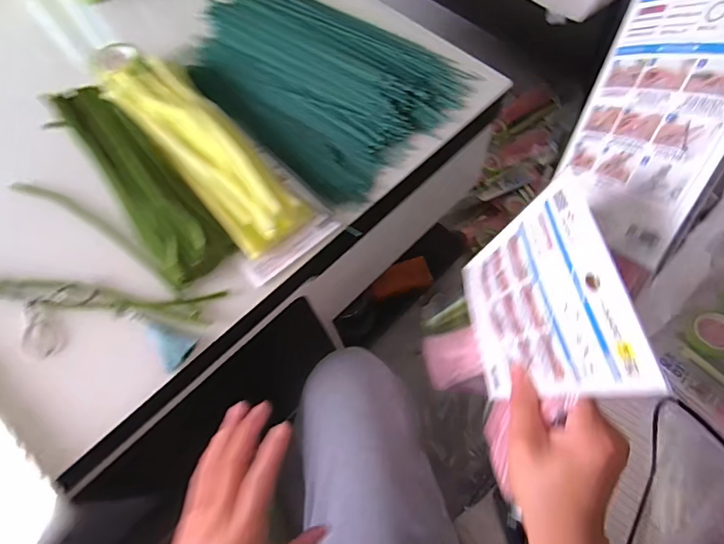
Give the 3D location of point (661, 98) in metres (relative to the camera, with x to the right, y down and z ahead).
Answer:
(0.170, -0.098, 0.231)

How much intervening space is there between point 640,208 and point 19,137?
0.978 m

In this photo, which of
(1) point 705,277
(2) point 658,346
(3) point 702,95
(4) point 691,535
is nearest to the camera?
(3) point 702,95

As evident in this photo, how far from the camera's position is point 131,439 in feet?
1.544

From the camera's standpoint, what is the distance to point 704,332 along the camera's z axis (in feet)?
1.583

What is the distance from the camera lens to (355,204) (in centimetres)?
49.2

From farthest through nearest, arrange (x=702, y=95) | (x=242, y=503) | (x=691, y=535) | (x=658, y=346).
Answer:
1. (x=658, y=346)
2. (x=691, y=535)
3. (x=242, y=503)
4. (x=702, y=95)

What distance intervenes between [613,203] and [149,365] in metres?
0.420

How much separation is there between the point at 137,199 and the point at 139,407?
211 mm

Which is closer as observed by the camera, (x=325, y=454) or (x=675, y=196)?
(x=675, y=196)

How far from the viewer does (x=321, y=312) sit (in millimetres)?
654

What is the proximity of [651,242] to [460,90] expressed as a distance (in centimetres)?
40.0

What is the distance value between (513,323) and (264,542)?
9.29 inches

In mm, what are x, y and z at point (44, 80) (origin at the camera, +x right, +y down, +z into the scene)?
(-561, -343, 830)

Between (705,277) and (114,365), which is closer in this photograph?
(114,365)

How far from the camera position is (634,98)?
250mm

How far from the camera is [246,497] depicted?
31.4 cm

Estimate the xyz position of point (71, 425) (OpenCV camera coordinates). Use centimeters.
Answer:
(-26.0, 13.9, 41.8)

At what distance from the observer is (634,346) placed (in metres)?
0.189

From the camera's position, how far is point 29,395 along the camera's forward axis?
43.5 centimetres

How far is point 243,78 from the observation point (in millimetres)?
593

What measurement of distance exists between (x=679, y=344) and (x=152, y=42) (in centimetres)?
93.8

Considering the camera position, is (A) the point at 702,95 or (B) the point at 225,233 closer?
(A) the point at 702,95
